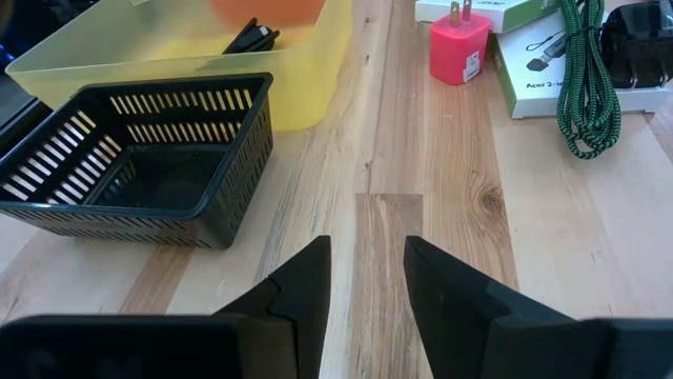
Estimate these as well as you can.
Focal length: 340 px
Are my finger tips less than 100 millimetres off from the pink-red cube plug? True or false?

False.

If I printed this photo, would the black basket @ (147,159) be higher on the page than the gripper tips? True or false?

True.

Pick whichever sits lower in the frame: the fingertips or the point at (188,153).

The fingertips.

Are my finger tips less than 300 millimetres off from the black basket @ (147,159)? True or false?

True.

